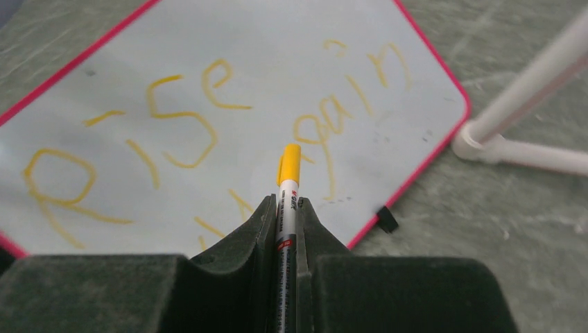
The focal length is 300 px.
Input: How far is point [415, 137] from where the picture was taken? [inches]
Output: 13.0
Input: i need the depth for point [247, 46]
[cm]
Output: 28.1
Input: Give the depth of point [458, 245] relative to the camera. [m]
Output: 0.330
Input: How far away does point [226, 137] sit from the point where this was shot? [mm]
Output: 279
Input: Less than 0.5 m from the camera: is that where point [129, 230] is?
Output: Yep.
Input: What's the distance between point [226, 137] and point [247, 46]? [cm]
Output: 8.7
